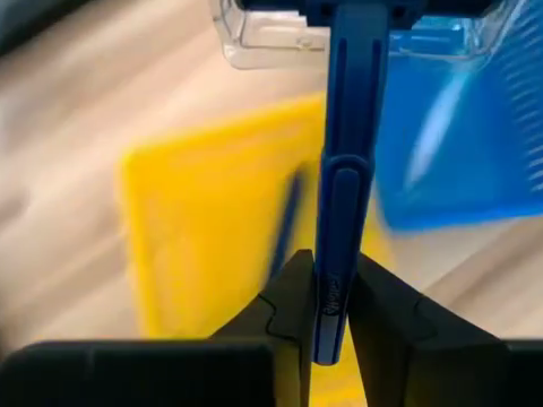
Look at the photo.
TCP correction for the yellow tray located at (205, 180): 0.06 m left; 0.00 m up
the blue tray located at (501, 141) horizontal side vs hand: Right
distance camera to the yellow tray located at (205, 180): 0.20 m
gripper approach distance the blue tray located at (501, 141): 0.13 m
